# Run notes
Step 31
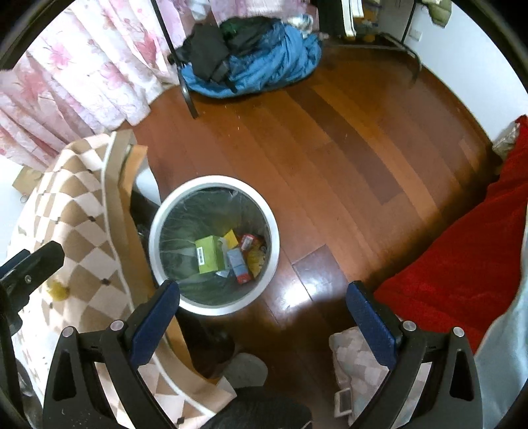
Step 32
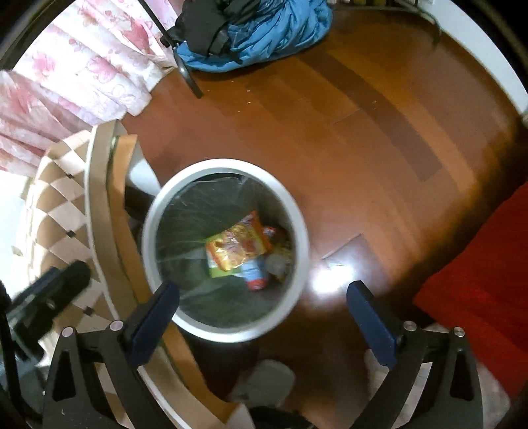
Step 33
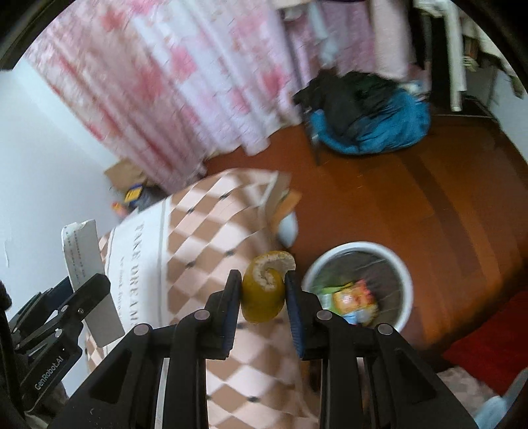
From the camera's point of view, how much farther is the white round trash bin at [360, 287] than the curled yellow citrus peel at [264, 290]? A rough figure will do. approx. 400 millimeters
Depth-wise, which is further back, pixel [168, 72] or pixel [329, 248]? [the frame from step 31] pixel [168, 72]
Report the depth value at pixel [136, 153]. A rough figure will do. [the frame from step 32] approx. 362 millimeters
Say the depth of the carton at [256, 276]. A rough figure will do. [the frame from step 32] approx. 402 millimeters
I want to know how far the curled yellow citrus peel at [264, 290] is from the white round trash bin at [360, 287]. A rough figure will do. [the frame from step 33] approx. 504 millimeters
